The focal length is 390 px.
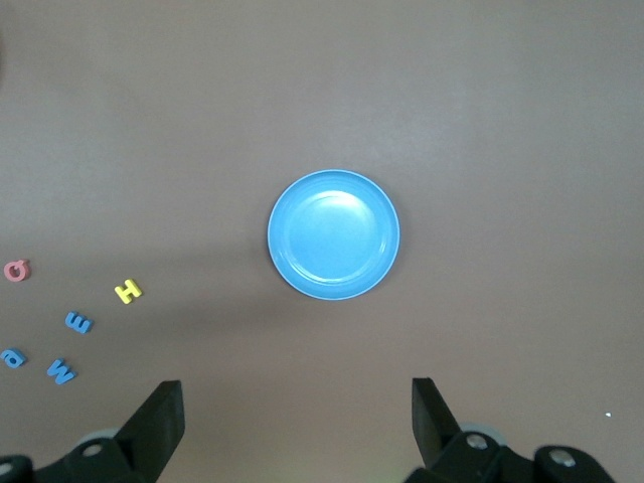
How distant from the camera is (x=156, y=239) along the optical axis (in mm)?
608

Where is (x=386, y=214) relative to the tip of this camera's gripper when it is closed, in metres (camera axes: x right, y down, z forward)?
(0.105, -0.103, 0.426)

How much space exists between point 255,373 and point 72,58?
1.829 feet

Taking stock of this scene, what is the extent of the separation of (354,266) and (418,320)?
13.8 cm

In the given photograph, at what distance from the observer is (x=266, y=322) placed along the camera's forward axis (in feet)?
2.059

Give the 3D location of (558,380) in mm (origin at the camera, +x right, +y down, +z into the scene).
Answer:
(390, 229, 641)

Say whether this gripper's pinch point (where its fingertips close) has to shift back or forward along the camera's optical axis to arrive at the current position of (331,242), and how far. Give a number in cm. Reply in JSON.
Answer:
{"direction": "forward", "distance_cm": 44.2}

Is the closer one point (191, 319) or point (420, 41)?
point (420, 41)

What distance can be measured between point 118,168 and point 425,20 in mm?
511

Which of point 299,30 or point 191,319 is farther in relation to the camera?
point 191,319

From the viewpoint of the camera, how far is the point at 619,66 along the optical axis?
574 millimetres

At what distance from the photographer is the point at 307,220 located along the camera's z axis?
600 millimetres

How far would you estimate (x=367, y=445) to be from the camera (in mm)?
658

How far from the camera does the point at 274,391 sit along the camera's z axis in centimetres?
64.4

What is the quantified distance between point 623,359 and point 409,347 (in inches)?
14.01

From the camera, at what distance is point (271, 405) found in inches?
25.51

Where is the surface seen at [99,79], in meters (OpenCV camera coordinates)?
(-0.337, -0.244, 0.576)

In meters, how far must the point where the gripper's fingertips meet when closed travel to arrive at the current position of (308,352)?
0.486

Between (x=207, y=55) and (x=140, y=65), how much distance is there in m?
0.102

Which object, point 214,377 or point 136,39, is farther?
point 214,377

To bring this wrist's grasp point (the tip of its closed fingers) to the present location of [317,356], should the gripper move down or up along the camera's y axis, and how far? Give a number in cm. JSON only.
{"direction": "down", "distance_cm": 12.6}

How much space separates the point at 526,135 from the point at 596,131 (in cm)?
10.6

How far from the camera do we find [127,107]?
582 mm

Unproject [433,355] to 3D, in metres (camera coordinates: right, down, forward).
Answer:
(0.178, 0.184, 0.636)

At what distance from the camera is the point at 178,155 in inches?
23.27
